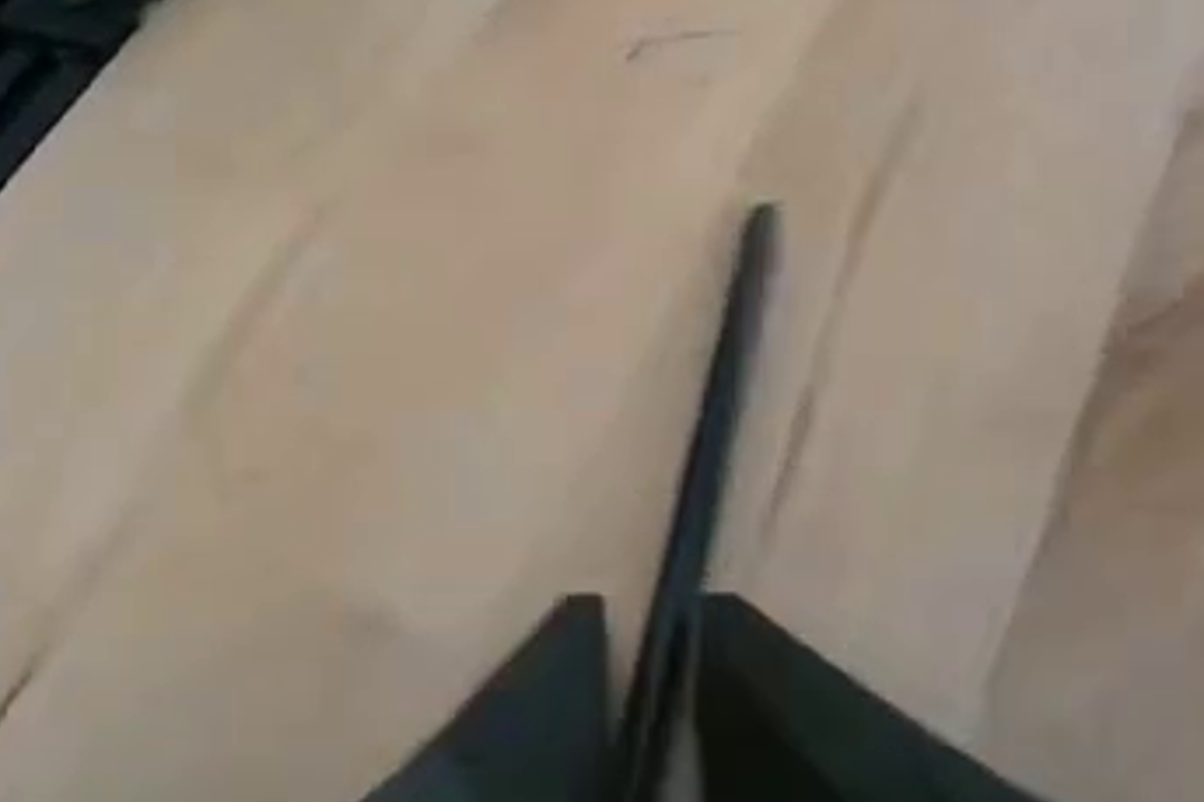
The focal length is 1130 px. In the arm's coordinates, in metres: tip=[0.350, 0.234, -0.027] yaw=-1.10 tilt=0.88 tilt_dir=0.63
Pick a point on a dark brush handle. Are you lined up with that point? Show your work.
Dark brush handle: at (670, 593)
Going straight down, the gripper lands at: (667, 680)
Offset right in the picture ≈ 0.002 m
Offset up in the picture ≈ 0.000 m
Picture right, in the arm's axes = (cos(yaw), sin(yaw)) = (cos(-1.10), sin(-1.10)) = (0.454, -0.891)
Picture up, in the arm's axes = (-sin(yaw), cos(yaw)) = (0.891, 0.454)
Move = offset right × picture right + offset up × picture up = 0.002 × (0.454, -0.891) + 0.000 × (0.891, 0.454) = (0.001, -0.002) m
New position = tip + move = (0.350, 0.234) + (0.001, -0.002) = (0.351, 0.232) m
Length of the move = √(0.001² + (-0.002)²) = 0.002 m
Lined up (within 0.02 m)? 0.002 < 0.02, so yes
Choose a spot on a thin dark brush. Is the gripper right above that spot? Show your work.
Thin dark brush: at (712, 408)
Going straight down, the gripper lands at: (667, 680)
Offset right in the picture ≈ 0.007 m
Offset up in the picture ≈ 0.016 m
Picture right, in the arm's axes = (cos(yaw), sin(yaw)) = (cos(-1.10), sin(-1.10)) = (0.454, -0.891)
Picture up, in the arm's axes = (-sin(yaw), cos(yaw)) = (0.891, 0.454)
Move = offset right × picture right + offset up × picture up = 0.007 × (0.454, -0.891) + 0.016 × (0.891, 0.454) = (0.017, 0.001) m
New position = tip + move = (0.350, 0.234) + (0.017, 0.001) = (0.367, 0.235) m
Length of the move = √(0.017² + 0.001²) = 0.017 m
Lined up (within 0.02 m)? 0.017 < 0.02, so yes
